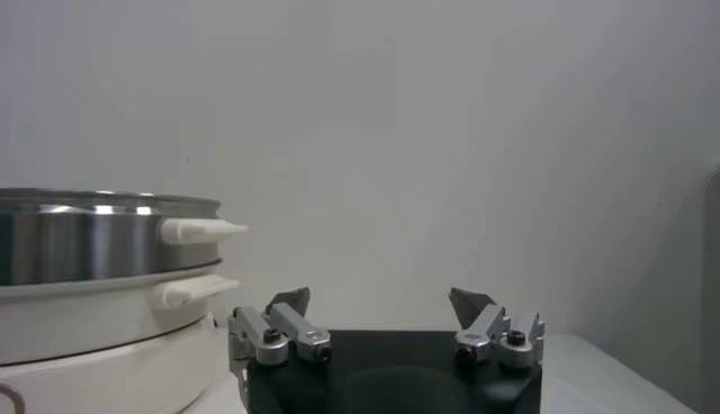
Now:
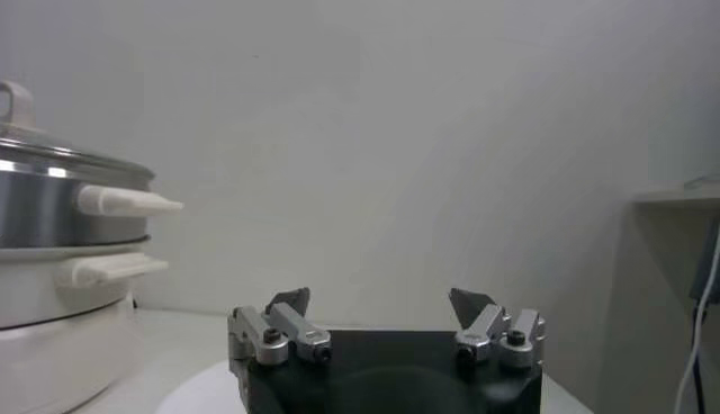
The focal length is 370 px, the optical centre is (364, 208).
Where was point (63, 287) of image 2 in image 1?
[156, 308]
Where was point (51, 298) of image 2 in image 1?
[148, 319]
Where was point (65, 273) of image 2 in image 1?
[157, 296]
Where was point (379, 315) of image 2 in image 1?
[443, 318]
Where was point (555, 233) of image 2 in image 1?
[624, 218]
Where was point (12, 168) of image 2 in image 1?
[111, 211]
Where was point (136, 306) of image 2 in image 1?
[216, 324]
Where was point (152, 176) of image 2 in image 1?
[218, 204]
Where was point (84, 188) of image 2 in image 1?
[165, 221]
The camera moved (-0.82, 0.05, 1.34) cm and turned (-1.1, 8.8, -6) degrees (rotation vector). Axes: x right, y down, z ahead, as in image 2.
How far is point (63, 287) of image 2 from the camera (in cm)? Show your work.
In image 1: (156, 308)
Lens distortion: small
Without the rotation = (156, 308) rotated by (1.1, -8.8, 6) degrees = (64, 283)
Shift in y = 283 - 287 = -4 px, too small to triangulate
Depth by eye ≈ 28.8 cm
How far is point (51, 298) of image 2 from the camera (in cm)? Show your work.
In image 1: (148, 319)
Lens distortion: small
Without the rotation = (148, 319) rotated by (1.1, -8.8, 6) degrees = (53, 295)
Shift in y = 295 - 298 = -3 px, too small to triangulate
Depth by eye ≈ 28.4 cm
